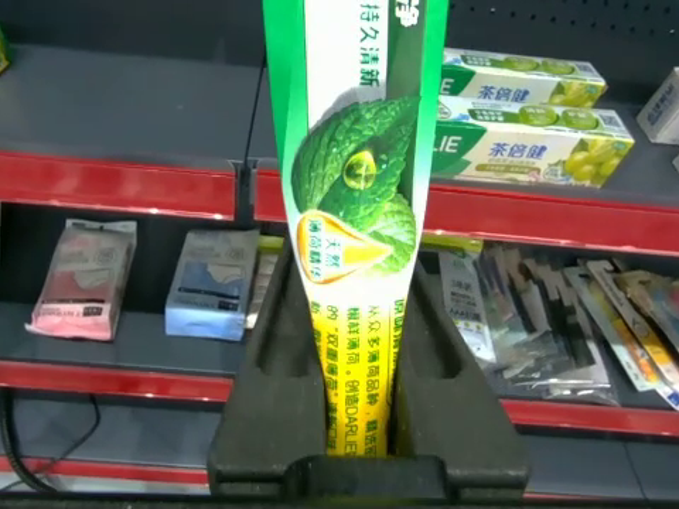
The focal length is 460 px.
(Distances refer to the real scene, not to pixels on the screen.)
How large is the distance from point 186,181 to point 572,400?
0.668 m

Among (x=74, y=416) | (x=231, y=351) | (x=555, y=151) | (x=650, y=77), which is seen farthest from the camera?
(x=74, y=416)

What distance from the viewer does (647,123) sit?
0.463 metres

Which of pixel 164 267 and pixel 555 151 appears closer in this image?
pixel 555 151

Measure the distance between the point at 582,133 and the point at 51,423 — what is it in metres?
1.085

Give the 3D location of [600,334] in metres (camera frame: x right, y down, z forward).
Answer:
(0.421, 0.131, 0.801)

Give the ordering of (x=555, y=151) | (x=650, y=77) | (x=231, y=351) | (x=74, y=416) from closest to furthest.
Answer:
1. (x=555, y=151)
2. (x=650, y=77)
3. (x=231, y=351)
4. (x=74, y=416)

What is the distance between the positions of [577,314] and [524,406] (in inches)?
7.34

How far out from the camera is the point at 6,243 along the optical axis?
29.05 inches

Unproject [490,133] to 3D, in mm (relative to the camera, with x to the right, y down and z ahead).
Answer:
(105, -86, 343)

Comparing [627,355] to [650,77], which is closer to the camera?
[650,77]

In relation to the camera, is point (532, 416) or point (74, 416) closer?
point (532, 416)

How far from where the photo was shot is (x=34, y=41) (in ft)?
1.387

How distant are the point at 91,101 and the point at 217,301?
38.0 centimetres

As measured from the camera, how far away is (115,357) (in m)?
0.662

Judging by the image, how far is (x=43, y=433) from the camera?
930 millimetres

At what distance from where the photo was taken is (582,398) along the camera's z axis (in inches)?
29.01

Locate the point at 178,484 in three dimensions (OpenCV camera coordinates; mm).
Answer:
(-340, 482, 945)

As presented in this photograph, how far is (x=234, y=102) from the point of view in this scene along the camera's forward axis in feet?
1.308

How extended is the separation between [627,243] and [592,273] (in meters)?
0.510

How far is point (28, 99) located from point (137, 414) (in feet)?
2.632

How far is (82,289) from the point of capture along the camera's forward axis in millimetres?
677

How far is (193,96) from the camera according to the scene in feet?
1.301
